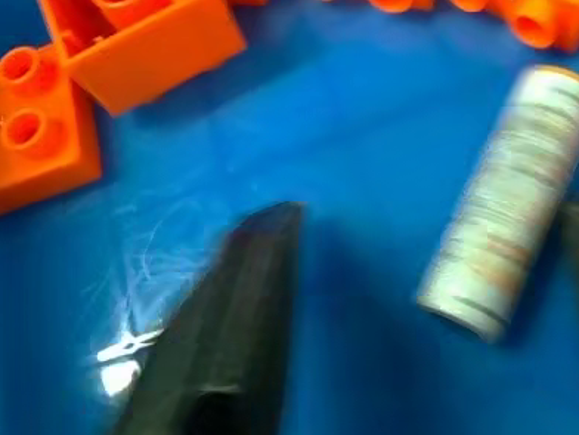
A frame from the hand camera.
Between the battery at [508, 201] and the surface at [76, 136], the distance is 3.2 in.
Between the surface at [556, 240] and the surface at [22, 130], the distance is 4.0 in.
Between the surface at [494, 391] and the surface at [466, 48], the distance is 2.6 in.
Between the surface at [107, 335] and the surface at [269, 227], the distance is 1.7 in.
From the viewpoint, the surface at [22, 130] is farther than the battery at [508, 201] by approximately 0.9 in.
The photo places the surface at [494, 391] at a depth of 3.7 in.
Depth comparison of the surface at [76, 136] and the surface at [269, 227]: the farther is the surface at [76, 136].
